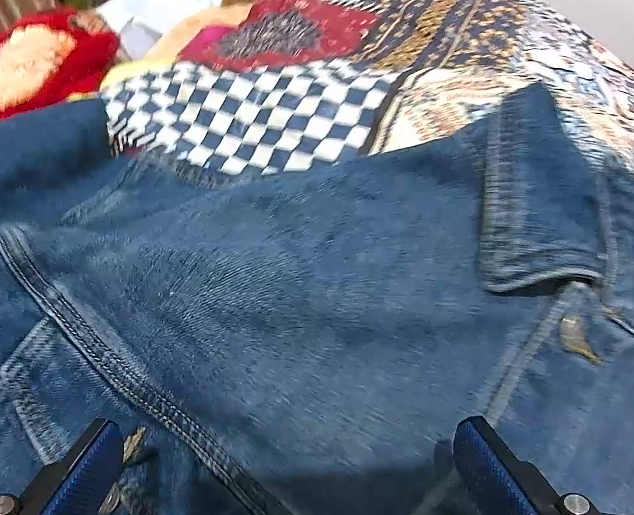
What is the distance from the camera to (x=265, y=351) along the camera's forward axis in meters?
0.151

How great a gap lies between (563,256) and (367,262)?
8.4 cm

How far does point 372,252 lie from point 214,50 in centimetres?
32.2

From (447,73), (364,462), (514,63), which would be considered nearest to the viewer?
(364,462)

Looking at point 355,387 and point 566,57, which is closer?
point 355,387

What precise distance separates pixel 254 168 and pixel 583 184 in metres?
0.193

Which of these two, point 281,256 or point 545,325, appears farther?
point 281,256

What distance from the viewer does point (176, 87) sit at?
11.15 inches

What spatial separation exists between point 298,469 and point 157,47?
46.8cm

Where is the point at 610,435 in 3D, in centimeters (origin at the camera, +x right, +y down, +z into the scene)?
(13.0, 7.1, 12.2)

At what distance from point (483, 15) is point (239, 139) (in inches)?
13.68

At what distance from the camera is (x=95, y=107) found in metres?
0.245

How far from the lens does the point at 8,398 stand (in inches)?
5.36

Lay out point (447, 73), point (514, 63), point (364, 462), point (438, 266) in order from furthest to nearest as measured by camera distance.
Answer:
point (514, 63) > point (447, 73) > point (438, 266) > point (364, 462)

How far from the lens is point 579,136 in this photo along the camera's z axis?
0.709 feet

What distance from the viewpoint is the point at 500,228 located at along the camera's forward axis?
0.482 ft

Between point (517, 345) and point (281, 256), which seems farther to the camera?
point (281, 256)

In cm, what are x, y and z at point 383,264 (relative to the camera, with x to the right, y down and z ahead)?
(2.7, 0.3, 16.2)

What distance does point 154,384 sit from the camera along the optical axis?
5.71 inches

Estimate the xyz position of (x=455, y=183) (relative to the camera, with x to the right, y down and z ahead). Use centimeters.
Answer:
(6.3, -3.4, 16.9)

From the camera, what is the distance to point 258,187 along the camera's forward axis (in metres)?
0.200

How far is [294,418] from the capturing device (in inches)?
5.41

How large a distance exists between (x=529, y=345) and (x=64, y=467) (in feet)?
0.529
